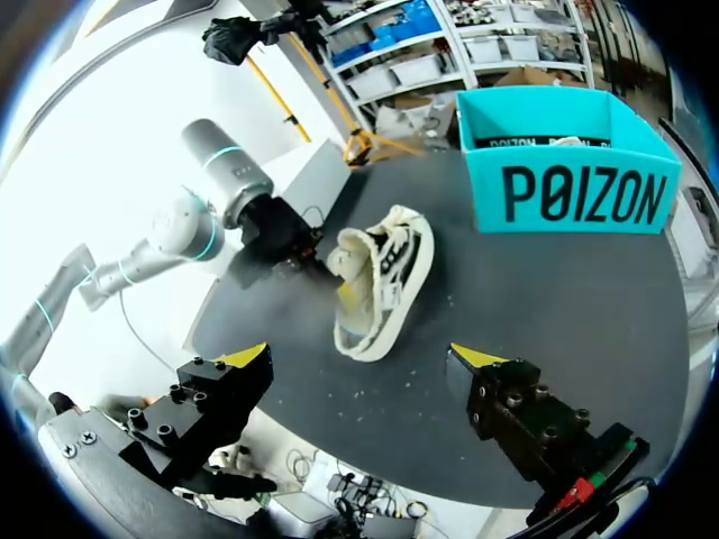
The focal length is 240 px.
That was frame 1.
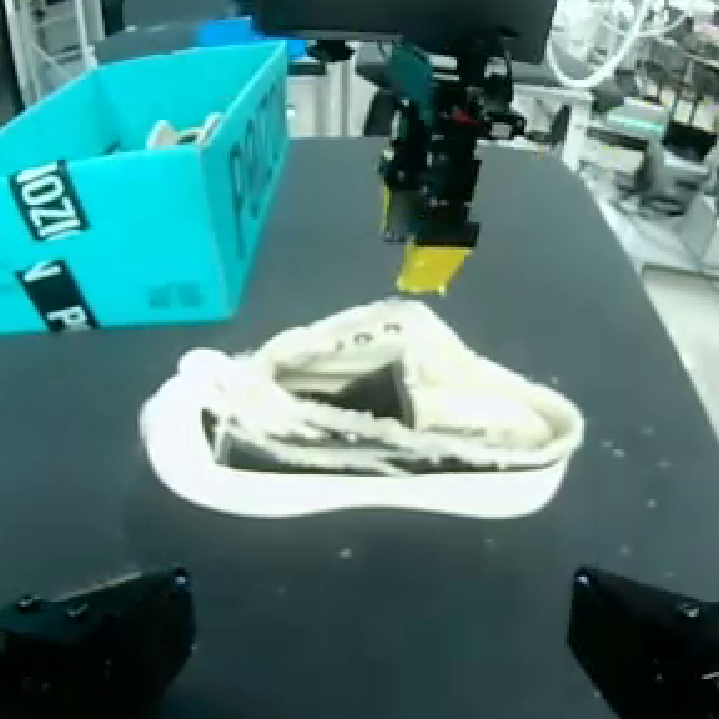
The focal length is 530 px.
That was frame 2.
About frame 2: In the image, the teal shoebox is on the left.
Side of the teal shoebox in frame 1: right.
